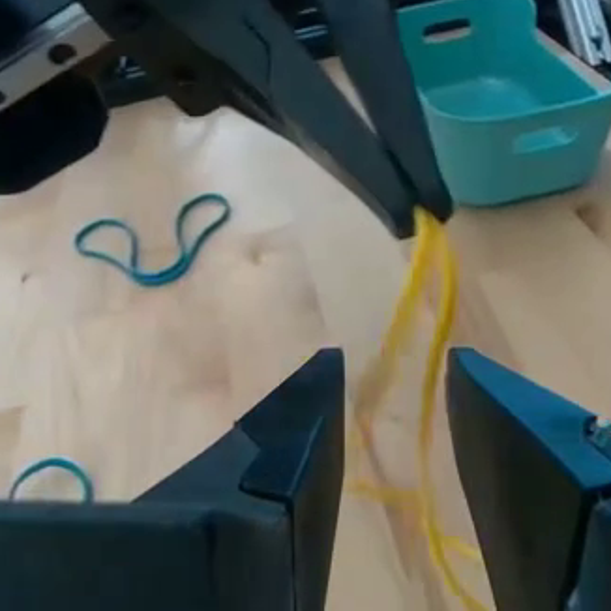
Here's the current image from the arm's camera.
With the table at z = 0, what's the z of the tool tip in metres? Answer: 0.116 metres
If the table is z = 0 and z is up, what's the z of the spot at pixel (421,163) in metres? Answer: 0.145 metres
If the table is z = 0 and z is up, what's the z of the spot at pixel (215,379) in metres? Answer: 0.000 metres
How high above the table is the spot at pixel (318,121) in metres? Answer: 0.152 metres
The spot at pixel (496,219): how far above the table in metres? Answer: 0.000 metres
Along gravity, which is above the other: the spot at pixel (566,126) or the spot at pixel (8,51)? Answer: The spot at pixel (8,51)
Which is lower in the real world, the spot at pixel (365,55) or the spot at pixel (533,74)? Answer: The spot at pixel (533,74)
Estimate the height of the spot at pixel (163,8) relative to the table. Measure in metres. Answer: 0.169 metres
